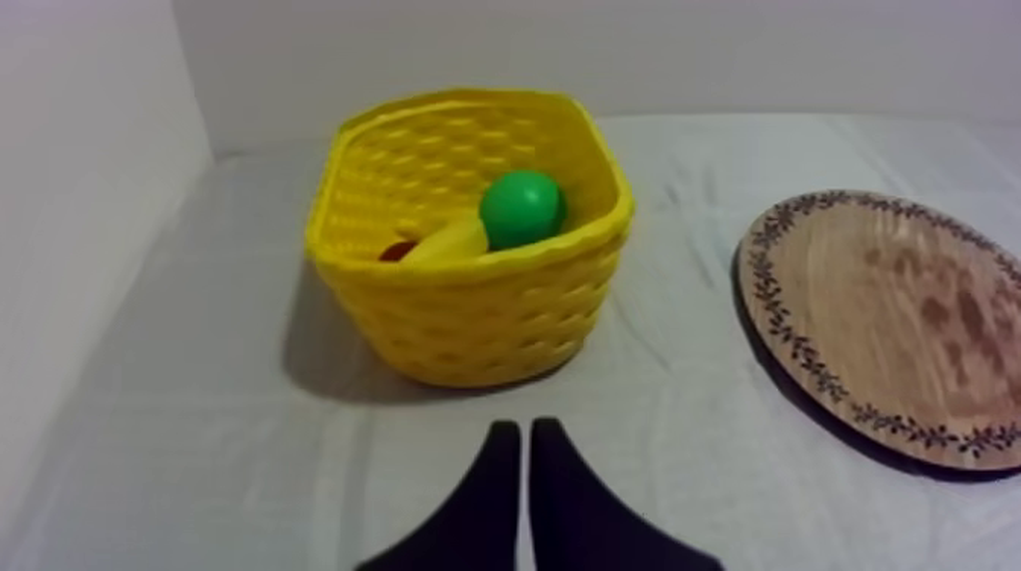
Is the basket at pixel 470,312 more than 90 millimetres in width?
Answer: yes
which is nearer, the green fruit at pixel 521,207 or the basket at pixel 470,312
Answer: the basket
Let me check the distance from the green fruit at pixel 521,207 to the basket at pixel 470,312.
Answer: approx. 13.3 centimetres
